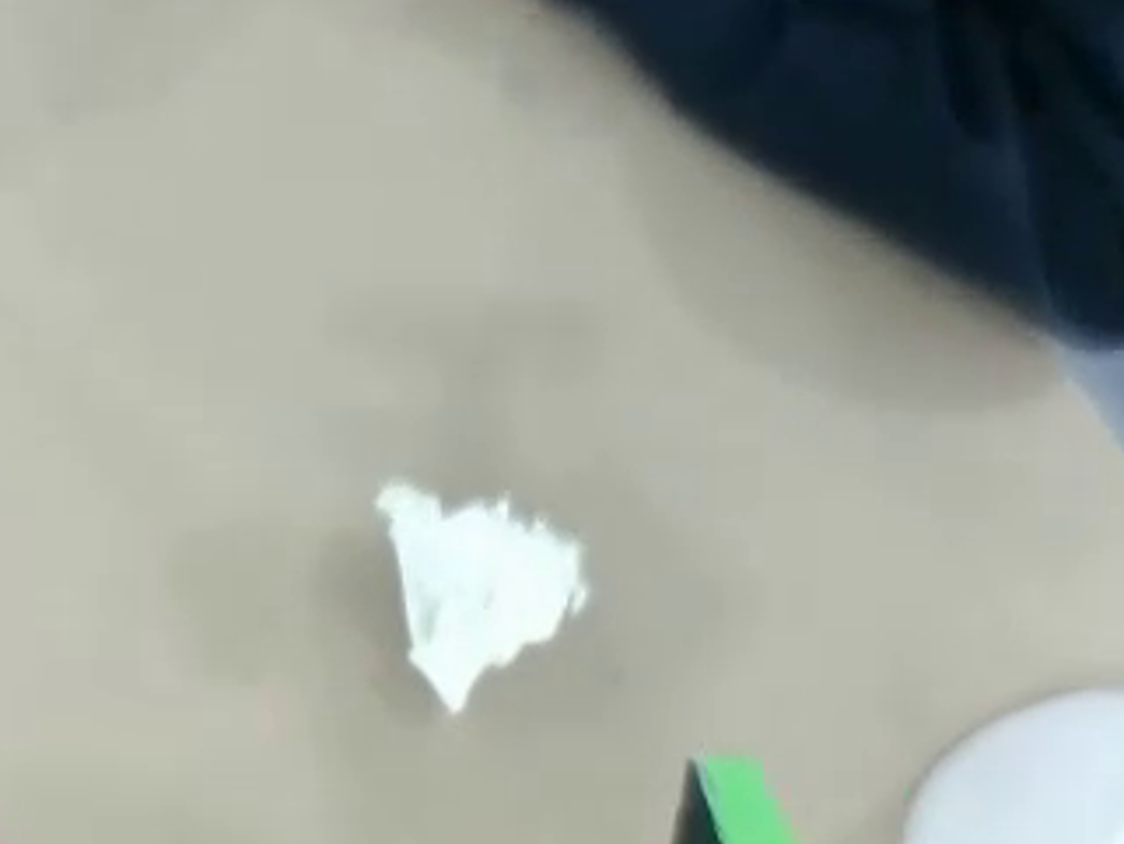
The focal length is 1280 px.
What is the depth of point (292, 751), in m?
0.45
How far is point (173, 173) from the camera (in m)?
0.45
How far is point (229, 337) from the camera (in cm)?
44.6
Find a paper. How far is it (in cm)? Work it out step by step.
Position in the image: (491, 583)
Edges: (403, 603), (577, 566)
Size in pixels = sqrt((577 - 403)^2 + (603 - 566)^2) = 178 px
Physical size ≈ 6.3 cm
Distance from the camera = focal length * physical size / size in pixels = 1280 * 6.3 / 178 = 45.3 cm
